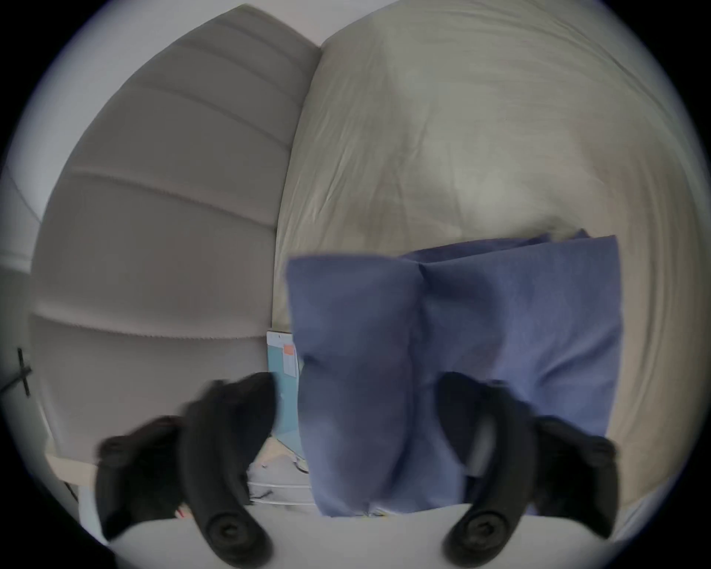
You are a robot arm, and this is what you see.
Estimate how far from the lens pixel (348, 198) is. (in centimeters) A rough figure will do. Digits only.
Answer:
22
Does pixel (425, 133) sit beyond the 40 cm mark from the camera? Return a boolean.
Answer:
false
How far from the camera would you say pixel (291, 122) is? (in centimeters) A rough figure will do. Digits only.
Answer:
32
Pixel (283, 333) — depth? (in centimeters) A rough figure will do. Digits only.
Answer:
25
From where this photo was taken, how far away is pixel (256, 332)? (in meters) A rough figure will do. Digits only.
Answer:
0.25
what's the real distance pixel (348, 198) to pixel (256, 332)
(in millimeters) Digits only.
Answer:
203
